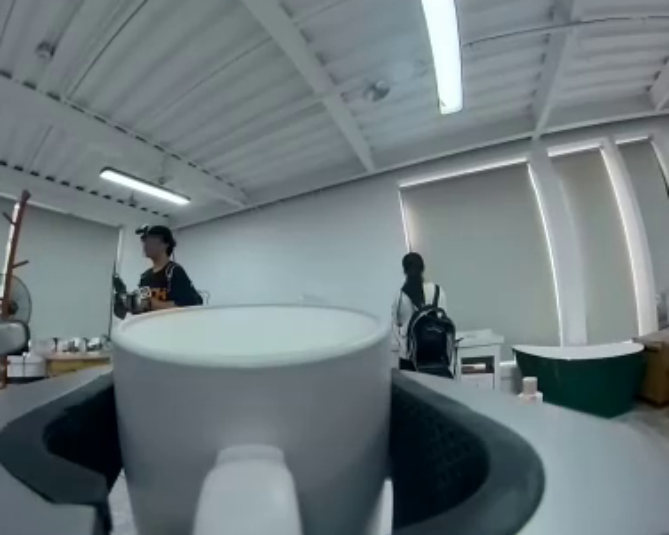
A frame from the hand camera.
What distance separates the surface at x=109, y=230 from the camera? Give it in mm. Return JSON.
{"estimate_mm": 3786}
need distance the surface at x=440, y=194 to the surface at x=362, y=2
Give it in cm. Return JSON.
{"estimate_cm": 247.5}
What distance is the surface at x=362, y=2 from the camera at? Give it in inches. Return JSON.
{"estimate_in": 54.9}
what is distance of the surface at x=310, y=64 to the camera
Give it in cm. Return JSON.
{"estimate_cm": 172.6}
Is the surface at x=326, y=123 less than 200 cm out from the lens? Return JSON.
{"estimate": false}
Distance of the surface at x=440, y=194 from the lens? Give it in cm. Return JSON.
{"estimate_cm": 345.2}
